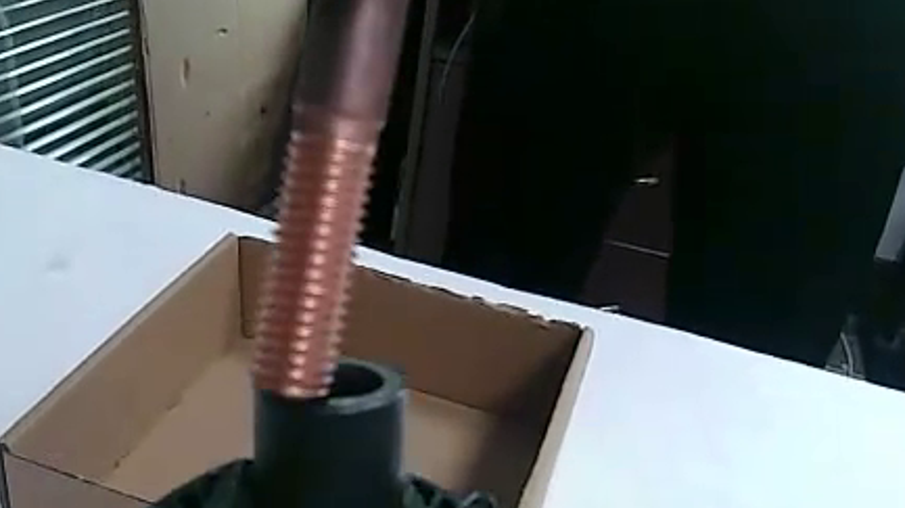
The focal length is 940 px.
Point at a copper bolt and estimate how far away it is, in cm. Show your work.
Pixel: (354, 40)
Edges: (290, 137), (374, 154)
Size in the image = √((374 - 290)² + (154 - 137)²) = 86 px
Actual size ≈ 1.1 cm
Depth = focal length × actual size / size in the image = 940 × 1.1 / 86 = 12.0 cm
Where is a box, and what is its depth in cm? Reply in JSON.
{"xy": [151, 412], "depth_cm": 35.7}
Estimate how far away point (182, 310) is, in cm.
36.3
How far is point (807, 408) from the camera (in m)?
0.41
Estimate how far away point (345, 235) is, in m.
0.12
